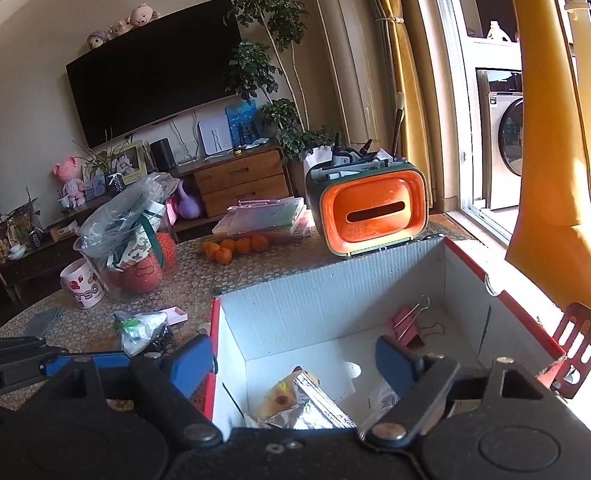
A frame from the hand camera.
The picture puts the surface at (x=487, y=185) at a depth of 1.56 m.
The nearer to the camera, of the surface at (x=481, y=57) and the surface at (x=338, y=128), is the surface at (x=481, y=57).
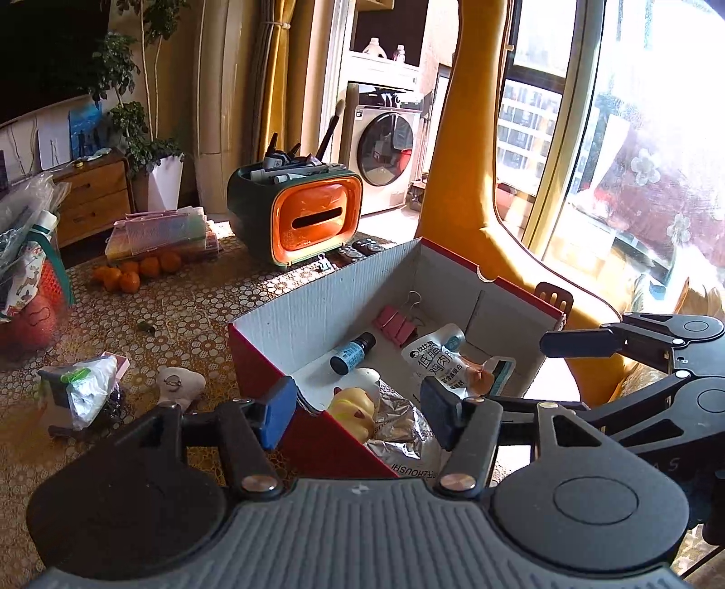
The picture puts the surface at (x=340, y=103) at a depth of 1.52 m.
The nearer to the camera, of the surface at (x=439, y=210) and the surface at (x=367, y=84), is the surface at (x=439, y=210).
